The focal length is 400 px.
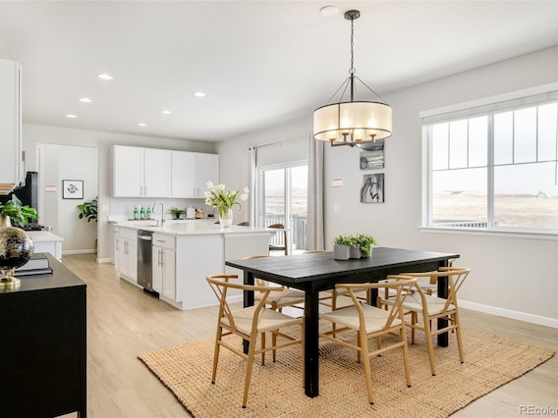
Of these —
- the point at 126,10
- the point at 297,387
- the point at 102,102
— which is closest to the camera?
the point at 297,387

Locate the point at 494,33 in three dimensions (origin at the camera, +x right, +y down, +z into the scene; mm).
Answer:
(1802, -1467, 3366)

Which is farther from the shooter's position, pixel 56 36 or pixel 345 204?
pixel 345 204

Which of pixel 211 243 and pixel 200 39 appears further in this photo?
pixel 211 243

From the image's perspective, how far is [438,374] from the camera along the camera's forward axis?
2626mm

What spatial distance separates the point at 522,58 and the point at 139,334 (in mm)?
4406

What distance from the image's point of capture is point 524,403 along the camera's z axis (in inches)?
90.1

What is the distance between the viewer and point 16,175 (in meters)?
2.25

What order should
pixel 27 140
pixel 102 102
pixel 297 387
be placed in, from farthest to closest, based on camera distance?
pixel 27 140 → pixel 102 102 → pixel 297 387

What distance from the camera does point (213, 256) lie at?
4504 mm

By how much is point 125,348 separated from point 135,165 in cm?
502

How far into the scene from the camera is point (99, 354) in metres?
2.95

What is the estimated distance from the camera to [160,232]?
15.0ft

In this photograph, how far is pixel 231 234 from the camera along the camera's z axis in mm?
4576

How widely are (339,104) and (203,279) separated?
252 cm

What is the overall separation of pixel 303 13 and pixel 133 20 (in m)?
1.31

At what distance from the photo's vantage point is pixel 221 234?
4554mm

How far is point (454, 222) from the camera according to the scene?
15.0 feet

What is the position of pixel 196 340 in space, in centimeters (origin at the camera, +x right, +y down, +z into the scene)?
(-68, 109, 324)

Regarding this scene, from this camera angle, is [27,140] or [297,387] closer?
[297,387]

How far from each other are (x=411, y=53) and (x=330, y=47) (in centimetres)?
79

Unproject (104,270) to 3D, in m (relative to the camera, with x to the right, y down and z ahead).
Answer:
(-3.03, 1.07, 6.79)

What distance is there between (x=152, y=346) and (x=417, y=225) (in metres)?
3.25
